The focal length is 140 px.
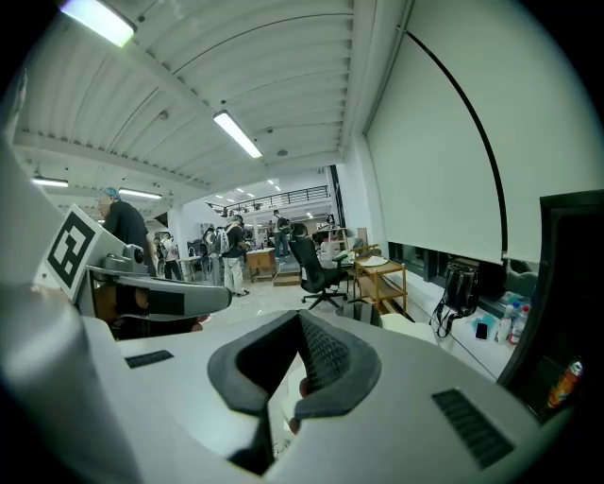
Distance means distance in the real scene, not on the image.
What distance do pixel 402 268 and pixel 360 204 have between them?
175.2 cm

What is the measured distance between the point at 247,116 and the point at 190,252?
4.208 meters

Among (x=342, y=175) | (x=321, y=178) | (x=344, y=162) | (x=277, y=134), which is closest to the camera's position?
(x=277, y=134)

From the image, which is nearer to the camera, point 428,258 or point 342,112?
point 428,258

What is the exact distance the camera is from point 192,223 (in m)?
4.240

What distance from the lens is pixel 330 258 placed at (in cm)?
341.4

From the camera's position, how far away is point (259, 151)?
2.148 meters

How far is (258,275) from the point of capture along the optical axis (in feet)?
11.120

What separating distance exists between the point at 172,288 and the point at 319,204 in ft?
15.486

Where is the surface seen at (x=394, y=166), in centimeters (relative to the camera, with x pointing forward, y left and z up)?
(138.8, -108.7, 83.3)

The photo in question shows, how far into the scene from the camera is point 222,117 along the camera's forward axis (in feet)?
4.023

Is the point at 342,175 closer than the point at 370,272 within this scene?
No

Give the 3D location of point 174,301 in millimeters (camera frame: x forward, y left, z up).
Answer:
(85, 99, -49)

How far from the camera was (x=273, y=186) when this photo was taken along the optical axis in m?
4.497

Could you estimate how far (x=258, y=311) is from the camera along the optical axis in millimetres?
1919

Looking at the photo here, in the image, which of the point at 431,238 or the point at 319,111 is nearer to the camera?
the point at 431,238

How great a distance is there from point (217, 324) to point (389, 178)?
2962 millimetres

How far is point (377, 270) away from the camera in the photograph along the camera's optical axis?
3.339 feet

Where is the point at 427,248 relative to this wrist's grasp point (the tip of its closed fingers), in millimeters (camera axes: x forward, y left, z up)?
(956, -1171, -34)

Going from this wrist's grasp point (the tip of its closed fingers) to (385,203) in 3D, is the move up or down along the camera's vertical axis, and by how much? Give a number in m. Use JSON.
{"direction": "up", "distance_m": 0.552}

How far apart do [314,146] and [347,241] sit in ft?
7.310

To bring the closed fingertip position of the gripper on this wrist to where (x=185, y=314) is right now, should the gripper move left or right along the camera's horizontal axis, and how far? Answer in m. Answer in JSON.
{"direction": "left", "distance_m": 0.087}

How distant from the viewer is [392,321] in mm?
754

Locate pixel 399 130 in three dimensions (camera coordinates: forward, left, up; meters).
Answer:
(1.077, -0.998, 1.093)

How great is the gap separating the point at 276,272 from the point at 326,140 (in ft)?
10.086

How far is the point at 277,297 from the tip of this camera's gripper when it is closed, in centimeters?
247.2

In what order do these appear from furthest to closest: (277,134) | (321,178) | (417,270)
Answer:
(321,178), (277,134), (417,270)
